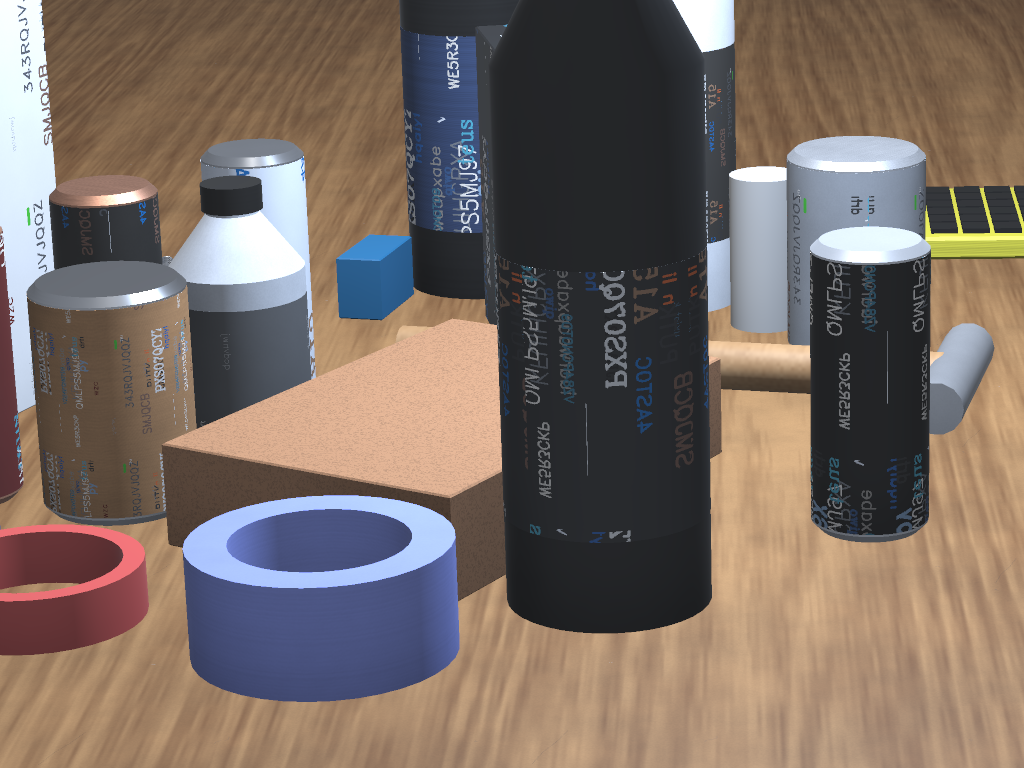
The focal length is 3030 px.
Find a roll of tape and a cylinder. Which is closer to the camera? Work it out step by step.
Roll of tape: at (321, 613), depth ≈ 118.6 cm
Cylinder: at (758, 249), depth ≈ 166.7 cm
Compare the depths: 118.6 < 166.7
Closer to the camera: roll of tape
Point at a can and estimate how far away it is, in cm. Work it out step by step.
Location: (870, 383)
Opposite edges: (870, 227), (870, 542)
Apparent size = 542 - 227 = 315 px
Real size ≈ 14.0 cm
Depth = focal length × real size / apparent size = 3030 × 14.0 / 315 = 134.7 cm
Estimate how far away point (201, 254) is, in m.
1.454
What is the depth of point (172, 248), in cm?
190.9
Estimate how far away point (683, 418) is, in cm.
124.3
